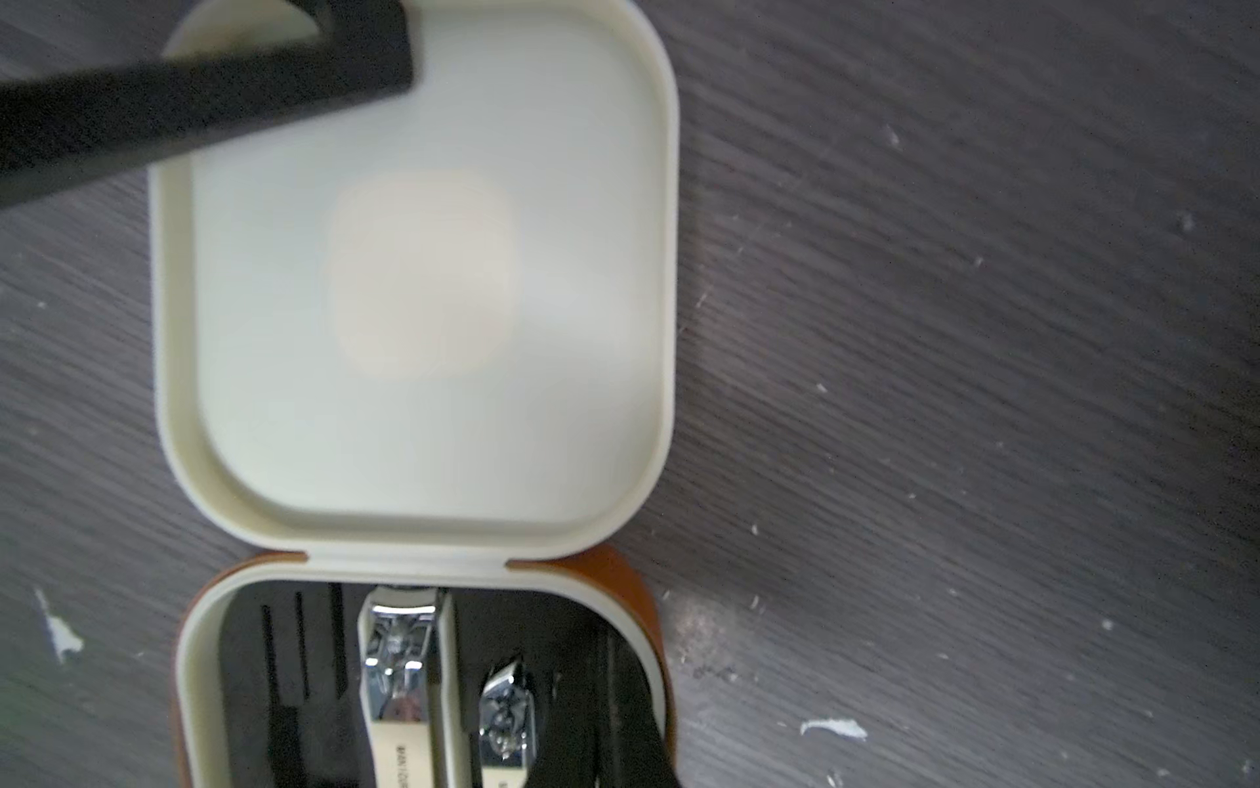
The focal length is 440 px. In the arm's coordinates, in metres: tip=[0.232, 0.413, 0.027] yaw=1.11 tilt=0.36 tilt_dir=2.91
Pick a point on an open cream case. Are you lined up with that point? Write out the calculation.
Open cream case: pixel (424, 442)
Where the gripper would land: (622, 614)
Offset right in the image ~ -0.041 m
Offset up in the image ~ 0.041 m
Image right, in the arm's axes = (cos(yaw), sin(yaw)) = (cos(1.11), sin(1.11)) = (0.445, 0.896)
Image up, in the arm's axes = (-sin(yaw), cos(yaw)) = (-0.896, 0.445)
Move = offset right * image right + offset up * image up = -0.041 * (0.445, 0.896) + 0.041 * (-0.896, 0.445) = (-0.055, -0.018) m
New position = tip + move = (0.232, 0.413) + (-0.055, -0.018) = (0.177, 0.395) m
Distance to move = sqrt((-0.055)**2 + (-0.018)**2) = 0.058 m
Lined up (within 0.02 m)? 0.058 >= 0.02, so no
